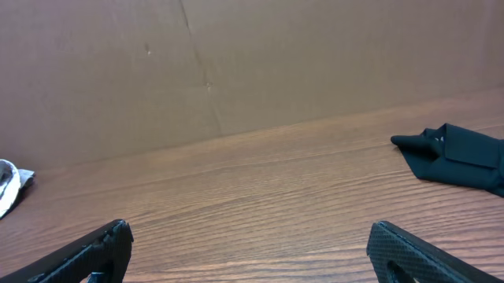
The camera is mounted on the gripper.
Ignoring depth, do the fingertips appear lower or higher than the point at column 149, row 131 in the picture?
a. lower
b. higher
a
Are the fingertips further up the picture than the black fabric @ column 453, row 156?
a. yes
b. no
b
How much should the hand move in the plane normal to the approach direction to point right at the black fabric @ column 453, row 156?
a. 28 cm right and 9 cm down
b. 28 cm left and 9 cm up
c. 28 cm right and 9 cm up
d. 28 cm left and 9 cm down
a
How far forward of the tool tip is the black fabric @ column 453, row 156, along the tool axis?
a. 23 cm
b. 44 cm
a
